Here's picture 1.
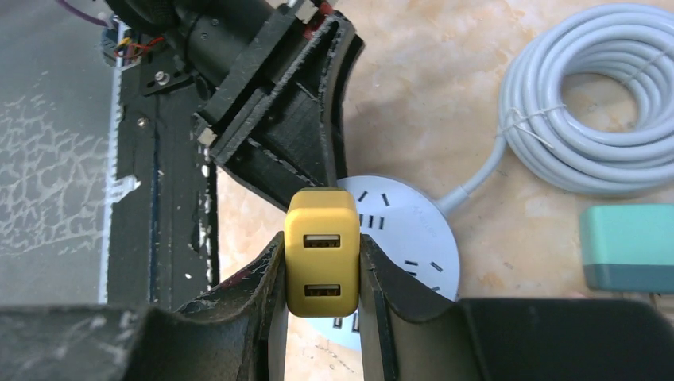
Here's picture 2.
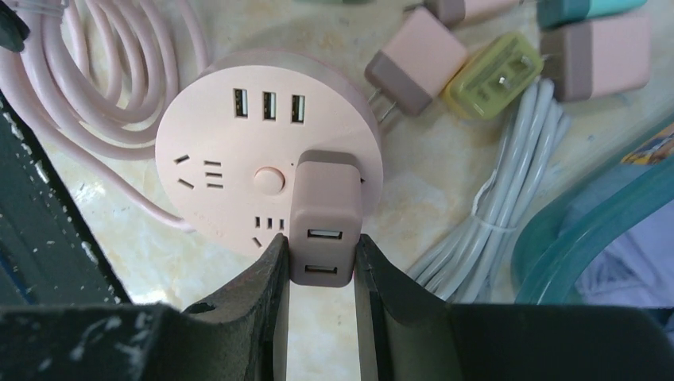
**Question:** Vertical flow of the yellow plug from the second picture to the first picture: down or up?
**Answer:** down

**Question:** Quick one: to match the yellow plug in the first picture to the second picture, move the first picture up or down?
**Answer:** up

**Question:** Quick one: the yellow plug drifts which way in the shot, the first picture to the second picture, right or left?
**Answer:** right

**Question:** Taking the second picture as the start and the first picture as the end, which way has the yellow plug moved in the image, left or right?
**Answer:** left

